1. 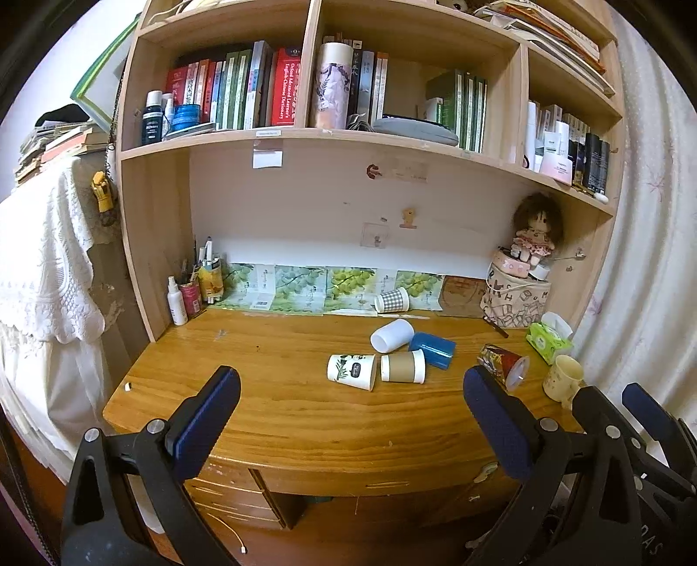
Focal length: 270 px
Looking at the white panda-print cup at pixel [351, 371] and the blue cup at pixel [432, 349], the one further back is the blue cup.
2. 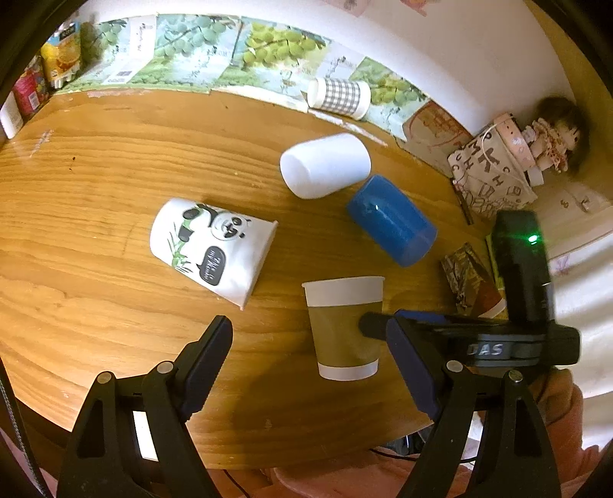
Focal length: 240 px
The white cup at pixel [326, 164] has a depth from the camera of 22.1 centimetres.
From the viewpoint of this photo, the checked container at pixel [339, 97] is 29.0 centimetres away.
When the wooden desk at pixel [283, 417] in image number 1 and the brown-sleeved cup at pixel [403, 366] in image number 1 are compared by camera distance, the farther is the brown-sleeved cup.
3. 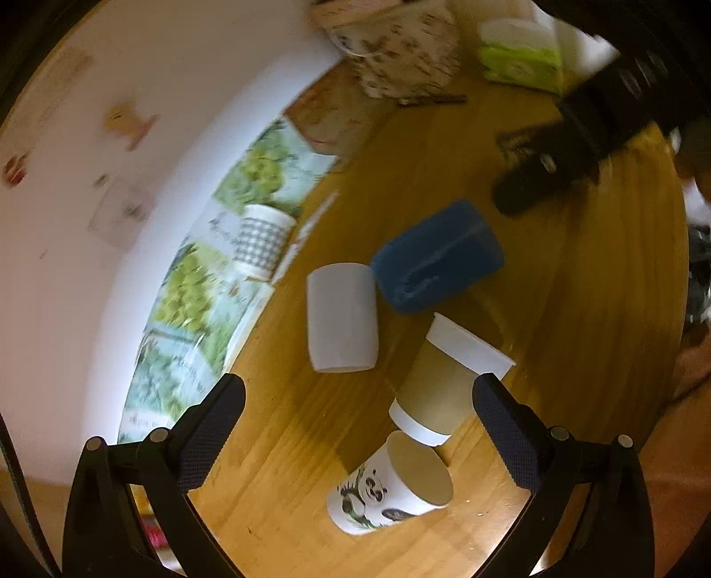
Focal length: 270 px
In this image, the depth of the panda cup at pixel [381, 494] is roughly 14.7 centimetres.
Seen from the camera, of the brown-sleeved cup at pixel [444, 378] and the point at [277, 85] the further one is the point at [277, 85].
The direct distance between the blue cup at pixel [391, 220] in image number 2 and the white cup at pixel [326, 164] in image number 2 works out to 8.9 centimetres.
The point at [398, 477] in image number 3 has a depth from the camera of 14.3 centimetres.
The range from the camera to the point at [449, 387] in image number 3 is 16.1 centimetres.
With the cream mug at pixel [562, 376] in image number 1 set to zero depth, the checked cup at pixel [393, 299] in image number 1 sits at 30.9 centimetres.
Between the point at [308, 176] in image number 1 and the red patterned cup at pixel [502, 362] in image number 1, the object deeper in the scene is the point at [308, 176] in image number 1.
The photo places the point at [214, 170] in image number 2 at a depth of 22.5 centimetres.
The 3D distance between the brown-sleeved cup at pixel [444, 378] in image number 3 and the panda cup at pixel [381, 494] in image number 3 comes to 9.0 centimetres.
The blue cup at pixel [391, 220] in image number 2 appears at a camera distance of 23.6 centimetres.
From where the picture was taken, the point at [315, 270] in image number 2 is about 23.6 centimetres away.
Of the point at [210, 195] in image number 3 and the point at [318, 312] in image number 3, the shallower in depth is the point at [318, 312] in image number 3.
